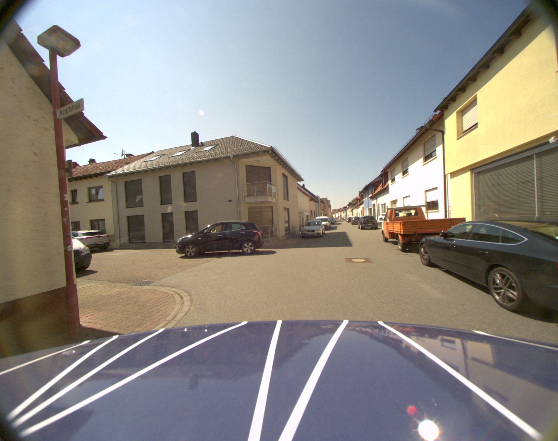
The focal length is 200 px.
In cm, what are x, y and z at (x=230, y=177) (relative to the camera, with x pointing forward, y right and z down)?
(1323, -334, -303)

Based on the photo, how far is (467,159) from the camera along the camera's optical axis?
8.01m

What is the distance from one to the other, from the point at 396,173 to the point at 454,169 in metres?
9.92

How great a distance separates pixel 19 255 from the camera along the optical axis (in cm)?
270

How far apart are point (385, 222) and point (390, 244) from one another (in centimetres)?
134

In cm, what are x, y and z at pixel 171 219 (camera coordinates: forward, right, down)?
(1502, -833, -20)

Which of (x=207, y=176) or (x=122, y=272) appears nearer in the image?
(x=122, y=272)

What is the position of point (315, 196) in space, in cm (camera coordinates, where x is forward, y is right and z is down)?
(4418, 804, -582)

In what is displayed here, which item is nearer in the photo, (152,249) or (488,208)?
(488,208)

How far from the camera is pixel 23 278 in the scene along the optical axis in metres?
2.73

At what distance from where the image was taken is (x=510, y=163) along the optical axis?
628cm

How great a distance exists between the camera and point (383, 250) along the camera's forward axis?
30.9 feet

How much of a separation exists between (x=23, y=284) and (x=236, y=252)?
21.5ft

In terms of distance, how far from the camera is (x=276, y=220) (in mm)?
14495

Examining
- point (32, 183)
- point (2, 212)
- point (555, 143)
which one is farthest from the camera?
point (555, 143)

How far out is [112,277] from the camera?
6.79m

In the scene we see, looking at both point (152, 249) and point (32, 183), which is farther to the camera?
point (152, 249)

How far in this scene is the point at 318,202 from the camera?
142 ft

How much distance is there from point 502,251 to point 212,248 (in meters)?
8.86

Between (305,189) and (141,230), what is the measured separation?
4005 cm

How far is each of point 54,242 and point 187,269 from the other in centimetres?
460

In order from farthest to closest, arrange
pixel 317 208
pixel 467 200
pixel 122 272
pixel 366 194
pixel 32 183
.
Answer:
pixel 317 208, pixel 366 194, pixel 467 200, pixel 122 272, pixel 32 183

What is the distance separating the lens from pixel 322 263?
7.11 meters
